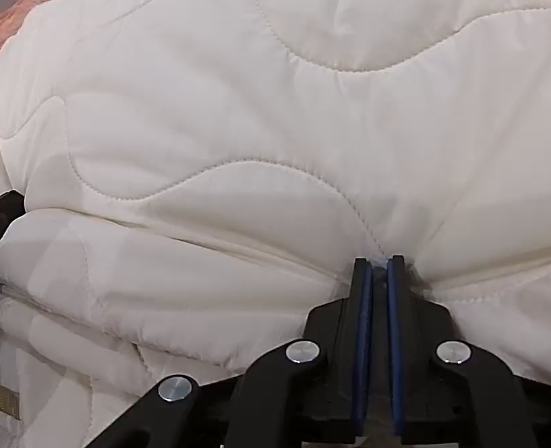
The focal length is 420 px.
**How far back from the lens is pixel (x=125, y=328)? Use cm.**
Approx. 13.9 cm

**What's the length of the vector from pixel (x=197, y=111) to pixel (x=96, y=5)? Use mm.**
Approx. 142 mm

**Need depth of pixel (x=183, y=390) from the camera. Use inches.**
Approx. 2.9 in

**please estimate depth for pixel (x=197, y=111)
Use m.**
Approx. 0.151 m

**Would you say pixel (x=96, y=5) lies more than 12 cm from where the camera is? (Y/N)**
Y

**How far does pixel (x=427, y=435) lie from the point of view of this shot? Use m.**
Approx. 0.065 m

